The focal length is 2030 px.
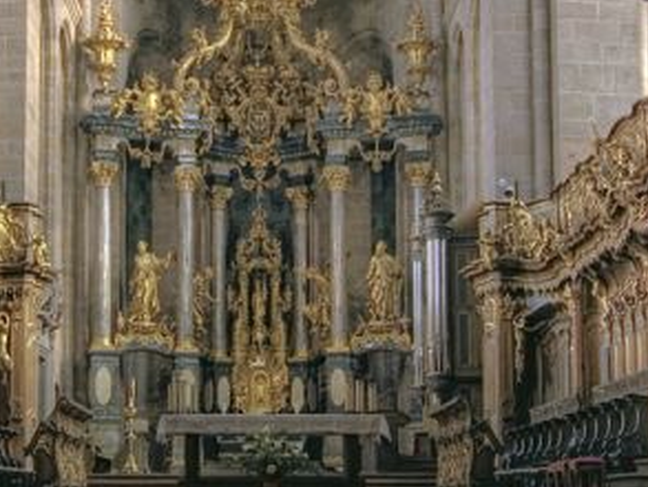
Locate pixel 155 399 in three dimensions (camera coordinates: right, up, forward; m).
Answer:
(-2.71, -2.51, 32.77)

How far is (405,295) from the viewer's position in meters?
33.8

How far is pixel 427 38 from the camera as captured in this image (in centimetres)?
3343

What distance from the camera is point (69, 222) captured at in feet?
109

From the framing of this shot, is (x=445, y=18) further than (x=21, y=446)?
Yes

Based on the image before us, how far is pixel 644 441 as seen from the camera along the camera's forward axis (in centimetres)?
1862

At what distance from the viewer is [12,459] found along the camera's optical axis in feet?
77.3

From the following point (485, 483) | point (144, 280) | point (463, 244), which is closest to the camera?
point (485, 483)

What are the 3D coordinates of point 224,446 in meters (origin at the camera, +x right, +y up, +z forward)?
(-1.49, -3.02, 30.47)

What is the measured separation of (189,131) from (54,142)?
118 inches

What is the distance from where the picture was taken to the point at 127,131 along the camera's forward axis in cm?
3383

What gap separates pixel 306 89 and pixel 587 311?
1399 cm

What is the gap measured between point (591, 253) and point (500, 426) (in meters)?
3.91

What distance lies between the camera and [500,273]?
2444cm

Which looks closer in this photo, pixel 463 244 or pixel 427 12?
pixel 463 244

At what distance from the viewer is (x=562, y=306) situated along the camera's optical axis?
905 inches

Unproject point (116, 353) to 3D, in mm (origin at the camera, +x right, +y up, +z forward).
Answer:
(-3335, -1755, 32586)

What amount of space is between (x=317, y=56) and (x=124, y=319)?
5666mm

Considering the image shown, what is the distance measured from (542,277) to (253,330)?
37.3 feet

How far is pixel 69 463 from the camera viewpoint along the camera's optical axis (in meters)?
23.7

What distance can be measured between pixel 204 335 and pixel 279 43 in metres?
5.30

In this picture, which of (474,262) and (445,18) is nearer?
(474,262)

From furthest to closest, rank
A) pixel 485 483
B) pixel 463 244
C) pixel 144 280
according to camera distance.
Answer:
pixel 144 280, pixel 463 244, pixel 485 483
